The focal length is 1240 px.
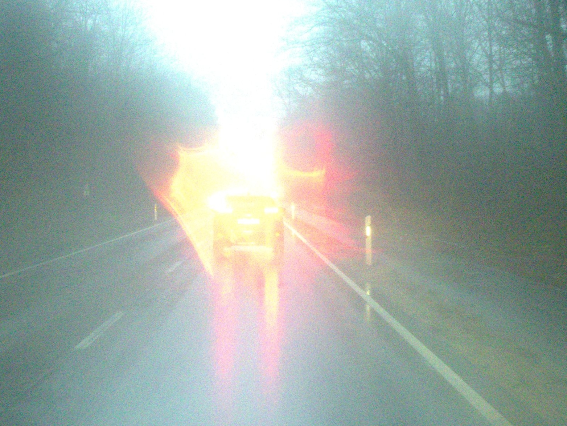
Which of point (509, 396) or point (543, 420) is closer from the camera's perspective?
point (543, 420)

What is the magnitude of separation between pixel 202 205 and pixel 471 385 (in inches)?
778

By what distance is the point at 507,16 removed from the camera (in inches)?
1395

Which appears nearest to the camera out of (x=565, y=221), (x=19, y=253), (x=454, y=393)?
(x=454, y=393)

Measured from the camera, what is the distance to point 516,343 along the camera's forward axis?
13.6 meters

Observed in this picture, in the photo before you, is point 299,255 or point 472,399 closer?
point 472,399

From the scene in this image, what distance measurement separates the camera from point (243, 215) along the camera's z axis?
29437 mm

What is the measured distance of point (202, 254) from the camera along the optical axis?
29422 mm

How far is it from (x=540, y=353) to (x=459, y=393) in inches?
104

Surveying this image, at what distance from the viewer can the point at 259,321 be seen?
29466mm

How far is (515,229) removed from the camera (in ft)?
135

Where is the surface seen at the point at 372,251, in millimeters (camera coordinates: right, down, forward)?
(1910, 821, 26872)

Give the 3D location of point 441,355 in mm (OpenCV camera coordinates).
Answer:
(1513, 1350, 11907)

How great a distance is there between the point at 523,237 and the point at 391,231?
47.4 feet

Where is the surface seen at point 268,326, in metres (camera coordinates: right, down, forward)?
(-0.36, 2.66, 29.45)

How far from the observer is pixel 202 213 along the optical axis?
1161 inches

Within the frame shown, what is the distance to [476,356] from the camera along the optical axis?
474 inches

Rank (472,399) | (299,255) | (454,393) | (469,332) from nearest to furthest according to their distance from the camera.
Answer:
(472,399)
(454,393)
(469,332)
(299,255)

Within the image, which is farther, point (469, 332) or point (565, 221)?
point (565, 221)

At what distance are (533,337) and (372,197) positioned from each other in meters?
13.5

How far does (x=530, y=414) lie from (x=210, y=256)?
817 inches

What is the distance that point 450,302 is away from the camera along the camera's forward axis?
18.9m

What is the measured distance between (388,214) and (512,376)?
1597 cm
